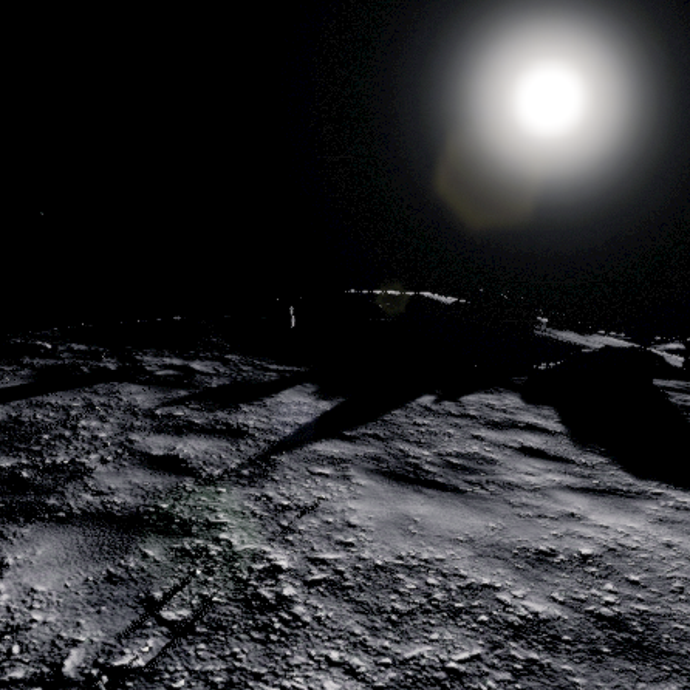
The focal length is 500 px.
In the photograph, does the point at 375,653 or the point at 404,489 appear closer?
the point at 375,653

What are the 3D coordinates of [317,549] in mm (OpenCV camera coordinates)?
(-182, 1395, 3320)

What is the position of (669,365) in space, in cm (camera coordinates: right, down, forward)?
(991, 69, 1501)

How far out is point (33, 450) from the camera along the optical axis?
15.9ft

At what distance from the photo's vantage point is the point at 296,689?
7.05 feet

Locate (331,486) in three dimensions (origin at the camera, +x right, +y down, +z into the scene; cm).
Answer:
(-12, 131, 450)

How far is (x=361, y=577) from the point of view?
3005 mm

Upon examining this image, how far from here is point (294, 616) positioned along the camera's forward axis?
263cm

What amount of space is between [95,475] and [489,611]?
348 cm

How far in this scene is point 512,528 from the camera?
371 cm

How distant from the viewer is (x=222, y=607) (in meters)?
2.70

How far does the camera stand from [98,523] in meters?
3.58

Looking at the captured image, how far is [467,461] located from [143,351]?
7.11 m

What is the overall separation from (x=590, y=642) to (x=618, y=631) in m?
0.21

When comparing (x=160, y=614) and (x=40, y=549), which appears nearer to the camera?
(x=160, y=614)

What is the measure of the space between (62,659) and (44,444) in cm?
326

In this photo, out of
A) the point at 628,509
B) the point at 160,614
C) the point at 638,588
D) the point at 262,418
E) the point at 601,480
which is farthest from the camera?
the point at 262,418

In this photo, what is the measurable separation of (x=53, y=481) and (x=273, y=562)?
231cm

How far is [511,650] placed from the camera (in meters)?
2.41

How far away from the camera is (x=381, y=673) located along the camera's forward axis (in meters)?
2.25

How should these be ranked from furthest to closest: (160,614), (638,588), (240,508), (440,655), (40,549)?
(240,508) > (40,549) > (638,588) > (160,614) > (440,655)

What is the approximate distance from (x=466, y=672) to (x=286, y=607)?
99cm

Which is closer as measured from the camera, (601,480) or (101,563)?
(101,563)
